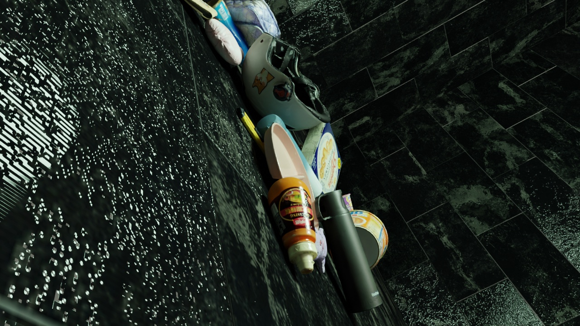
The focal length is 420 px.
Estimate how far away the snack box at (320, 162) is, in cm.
111.2
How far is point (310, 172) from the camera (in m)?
0.918
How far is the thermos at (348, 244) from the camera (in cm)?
85.0
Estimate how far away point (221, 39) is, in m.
0.960
